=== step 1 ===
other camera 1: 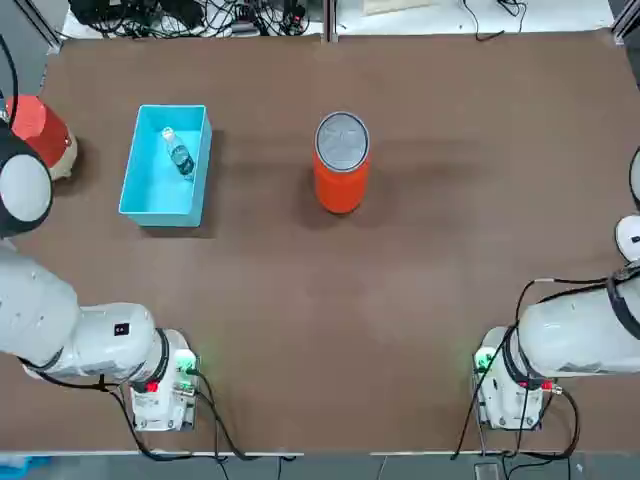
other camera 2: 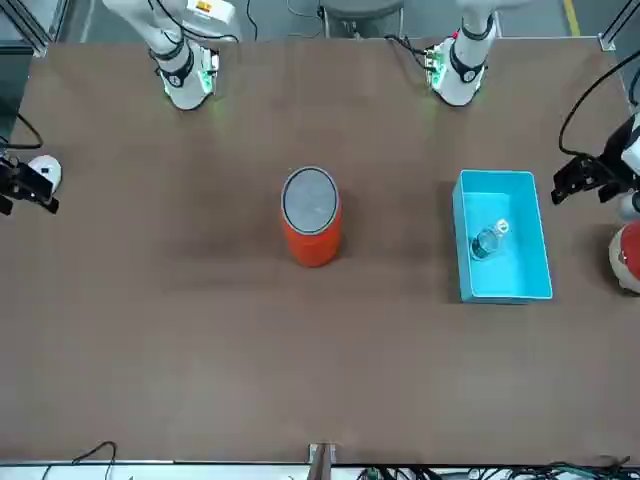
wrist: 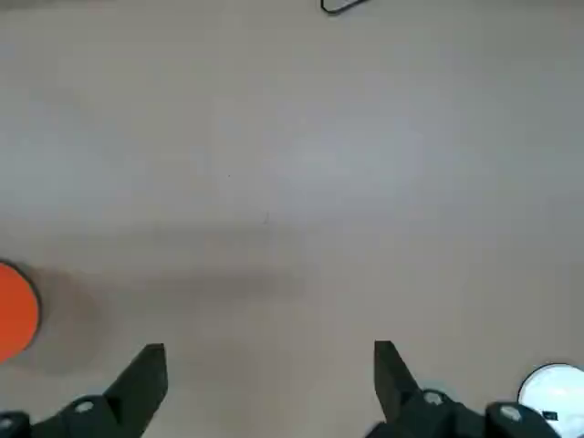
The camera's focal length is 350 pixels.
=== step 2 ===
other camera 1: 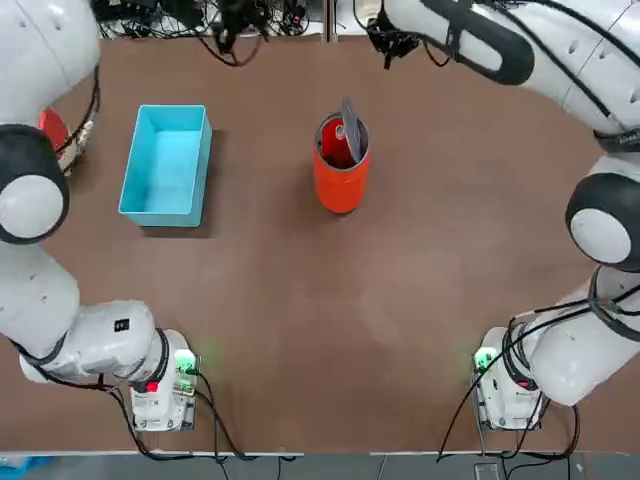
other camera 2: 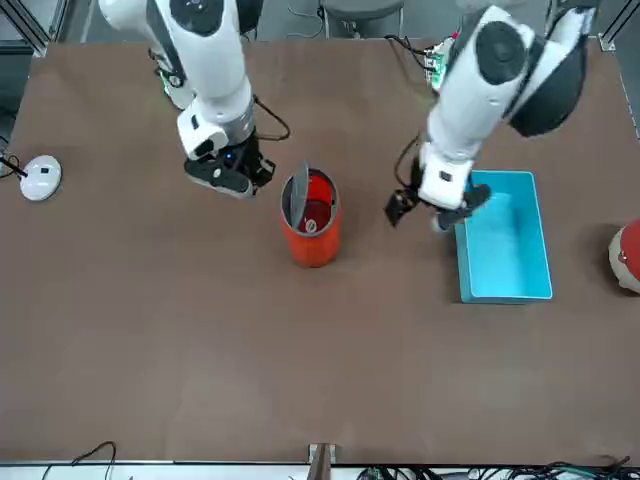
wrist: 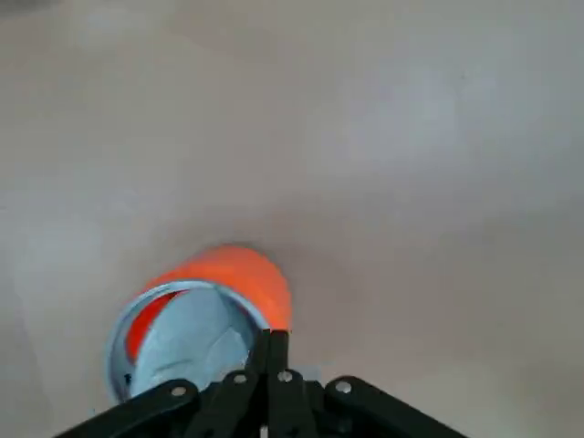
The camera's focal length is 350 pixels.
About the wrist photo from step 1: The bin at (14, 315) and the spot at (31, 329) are 52 millimeters apart.
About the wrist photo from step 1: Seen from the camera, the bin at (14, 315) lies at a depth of 567 millimeters.
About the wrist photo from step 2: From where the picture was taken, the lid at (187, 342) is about 319 millimeters away.
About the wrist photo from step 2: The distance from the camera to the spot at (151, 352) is 313 millimeters.
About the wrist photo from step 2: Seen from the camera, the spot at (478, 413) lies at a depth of 540 millimeters.
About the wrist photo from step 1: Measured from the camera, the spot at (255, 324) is 623 millimeters away.
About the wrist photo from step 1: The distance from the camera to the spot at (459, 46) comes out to 571 millimeters.
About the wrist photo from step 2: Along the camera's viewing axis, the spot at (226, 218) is 527 millimeters out.
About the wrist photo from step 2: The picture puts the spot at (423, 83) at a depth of 508 millimeters.
